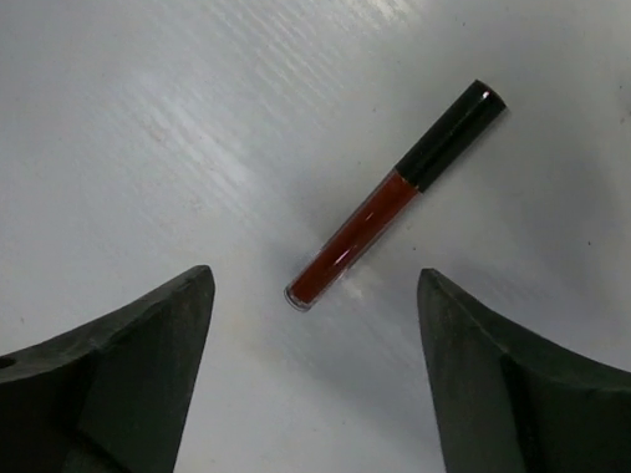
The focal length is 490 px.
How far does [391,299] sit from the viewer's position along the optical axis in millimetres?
190

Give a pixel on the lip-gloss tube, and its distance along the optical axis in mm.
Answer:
(397,194), 164 mm

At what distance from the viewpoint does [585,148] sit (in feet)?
0.506

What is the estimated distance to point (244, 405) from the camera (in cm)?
22.5

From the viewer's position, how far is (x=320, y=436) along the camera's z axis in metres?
0.223

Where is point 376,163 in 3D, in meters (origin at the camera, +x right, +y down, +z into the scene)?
(0.022, -0.026, 0.171)

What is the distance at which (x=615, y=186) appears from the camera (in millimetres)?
157

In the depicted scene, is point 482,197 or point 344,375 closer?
point 482,197

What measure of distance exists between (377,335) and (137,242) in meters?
0.106

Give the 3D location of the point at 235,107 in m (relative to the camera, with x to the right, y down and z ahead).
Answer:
(-0.028, -0.046, 0.174)

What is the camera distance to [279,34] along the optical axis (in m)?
0.161

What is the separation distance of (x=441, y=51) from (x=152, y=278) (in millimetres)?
145

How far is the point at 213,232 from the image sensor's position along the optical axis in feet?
0.640

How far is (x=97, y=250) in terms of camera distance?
21.0cm

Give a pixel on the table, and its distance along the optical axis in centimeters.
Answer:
[110, 70], 17.9 centimeters

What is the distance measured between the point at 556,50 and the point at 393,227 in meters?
0.078

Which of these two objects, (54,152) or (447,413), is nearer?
(447,413)

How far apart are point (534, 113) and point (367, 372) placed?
119 millimetres

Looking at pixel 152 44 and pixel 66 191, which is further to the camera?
pixel 66 191
